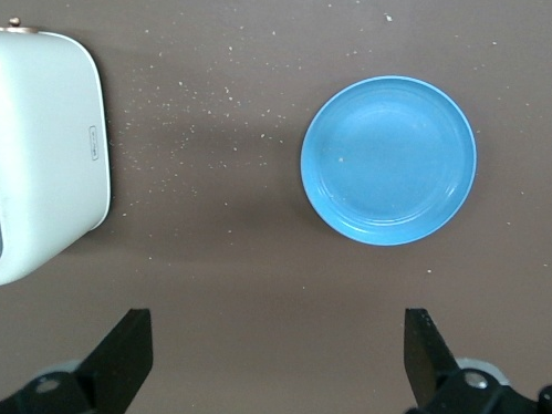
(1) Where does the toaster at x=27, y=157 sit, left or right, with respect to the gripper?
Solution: My answer: left.
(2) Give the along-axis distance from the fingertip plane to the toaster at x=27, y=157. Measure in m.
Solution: Close to 0.196 m.
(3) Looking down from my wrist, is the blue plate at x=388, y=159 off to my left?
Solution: nope
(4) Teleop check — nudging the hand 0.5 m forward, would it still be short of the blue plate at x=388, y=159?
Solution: nope
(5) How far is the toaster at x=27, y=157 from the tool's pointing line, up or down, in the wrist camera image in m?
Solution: 0.043 m up in the tool frame.
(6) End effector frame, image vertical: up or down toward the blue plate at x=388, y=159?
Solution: Camera frame says up.
